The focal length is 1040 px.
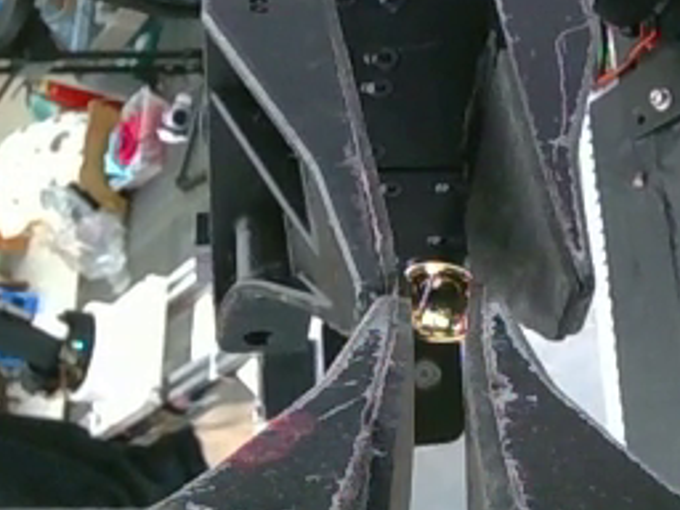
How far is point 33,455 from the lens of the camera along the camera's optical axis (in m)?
1.138

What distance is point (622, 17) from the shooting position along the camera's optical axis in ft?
2.056

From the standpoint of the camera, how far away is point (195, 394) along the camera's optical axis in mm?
1121

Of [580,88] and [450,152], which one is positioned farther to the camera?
[450,152]

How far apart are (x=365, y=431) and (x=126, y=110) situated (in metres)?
3.995

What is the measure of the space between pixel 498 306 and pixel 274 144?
8.7 cm

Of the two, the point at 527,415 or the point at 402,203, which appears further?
the point at 402,203

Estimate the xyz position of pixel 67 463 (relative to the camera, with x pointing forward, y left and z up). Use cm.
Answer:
(115.9, 28.3, -21.7)

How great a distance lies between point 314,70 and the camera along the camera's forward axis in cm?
18.3

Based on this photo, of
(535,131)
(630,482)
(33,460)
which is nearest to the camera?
(630,482)

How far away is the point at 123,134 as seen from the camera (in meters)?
3.901

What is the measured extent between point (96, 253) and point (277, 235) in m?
3.790

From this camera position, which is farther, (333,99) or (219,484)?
(333,99)

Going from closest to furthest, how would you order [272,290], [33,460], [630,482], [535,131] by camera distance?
[630,482], [535,131], [272,290], [33,460]

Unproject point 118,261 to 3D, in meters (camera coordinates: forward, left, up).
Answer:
(3.951, 0.799, -0.016)

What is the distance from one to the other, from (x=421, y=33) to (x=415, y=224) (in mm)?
51

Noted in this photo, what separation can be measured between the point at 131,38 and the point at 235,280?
146.54 inches

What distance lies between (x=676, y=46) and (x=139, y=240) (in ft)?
10.978

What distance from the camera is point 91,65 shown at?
139.88 inches

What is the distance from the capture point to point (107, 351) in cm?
117.5

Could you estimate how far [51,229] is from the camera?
13.156ft

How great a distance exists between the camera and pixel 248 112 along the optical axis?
0.211m

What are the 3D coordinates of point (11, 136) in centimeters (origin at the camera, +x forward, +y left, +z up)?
(435.4, 130.9, 48.5)
